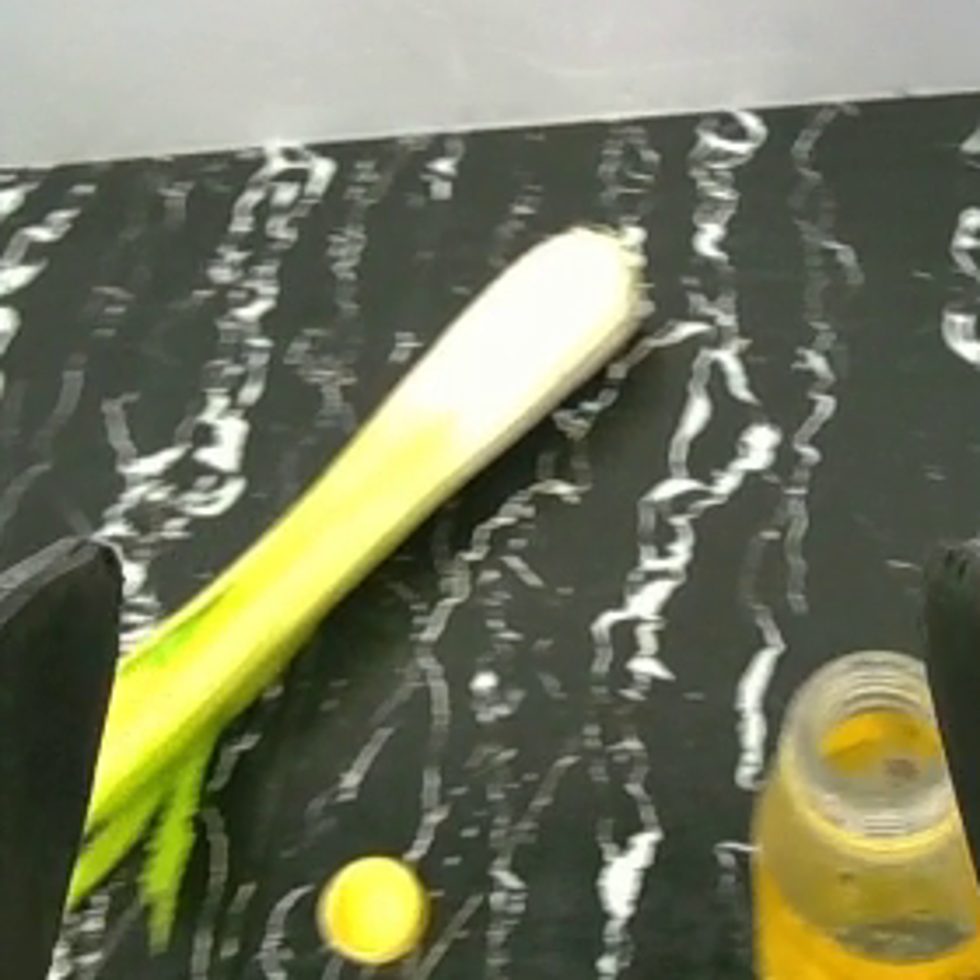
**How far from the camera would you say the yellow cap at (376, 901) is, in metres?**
0.426 m

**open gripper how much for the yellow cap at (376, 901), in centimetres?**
3.4 cm

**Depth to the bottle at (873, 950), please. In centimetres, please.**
24.0 cm

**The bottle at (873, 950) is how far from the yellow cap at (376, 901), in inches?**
8.8 in

